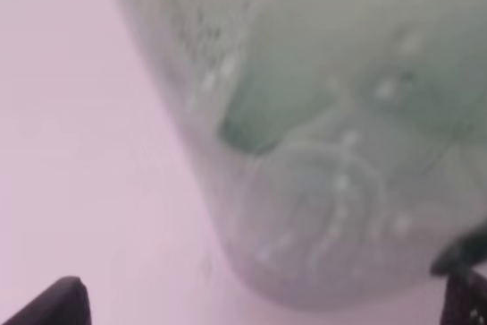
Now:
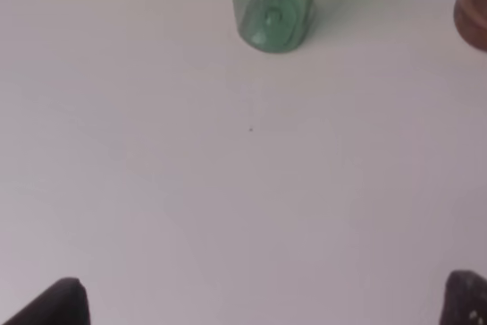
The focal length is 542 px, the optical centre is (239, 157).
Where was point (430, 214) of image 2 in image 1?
out of view
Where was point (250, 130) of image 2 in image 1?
out of view
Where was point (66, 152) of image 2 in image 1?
out of view
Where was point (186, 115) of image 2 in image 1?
out of view
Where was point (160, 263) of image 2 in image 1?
out of view
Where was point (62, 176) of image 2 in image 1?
out of view
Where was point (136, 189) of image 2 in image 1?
out of view
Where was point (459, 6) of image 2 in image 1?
out of view
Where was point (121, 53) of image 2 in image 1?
out of view
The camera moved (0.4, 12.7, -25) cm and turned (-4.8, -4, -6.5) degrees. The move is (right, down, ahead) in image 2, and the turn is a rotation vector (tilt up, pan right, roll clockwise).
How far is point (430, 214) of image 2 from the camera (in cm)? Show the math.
Same point in image 1: out of view, so can't triangulate
Depth: about 38.7 cm
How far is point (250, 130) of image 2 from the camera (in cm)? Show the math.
Same point in image 1: out of view, so can't triangulate
Depth: about 41.0 cm
